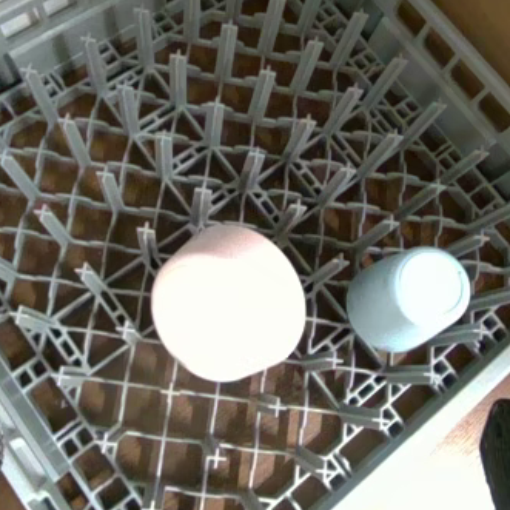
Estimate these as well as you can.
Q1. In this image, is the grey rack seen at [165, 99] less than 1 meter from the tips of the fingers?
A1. Yep.

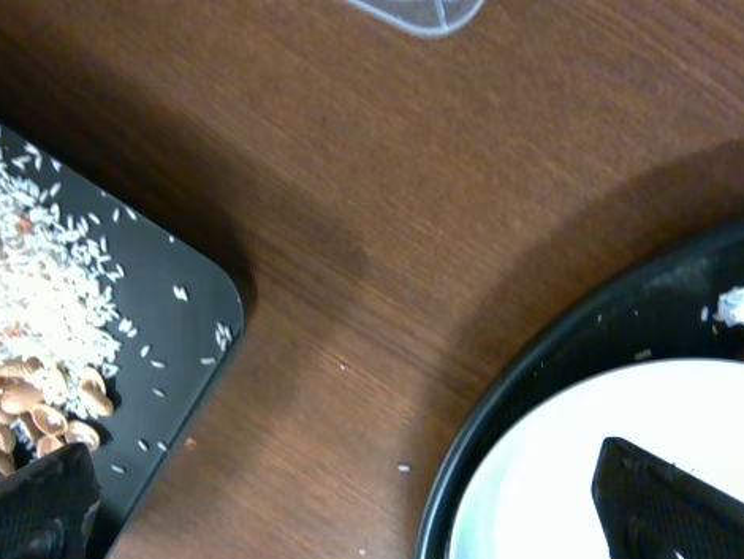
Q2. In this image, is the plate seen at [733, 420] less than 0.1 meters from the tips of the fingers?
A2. Nope.

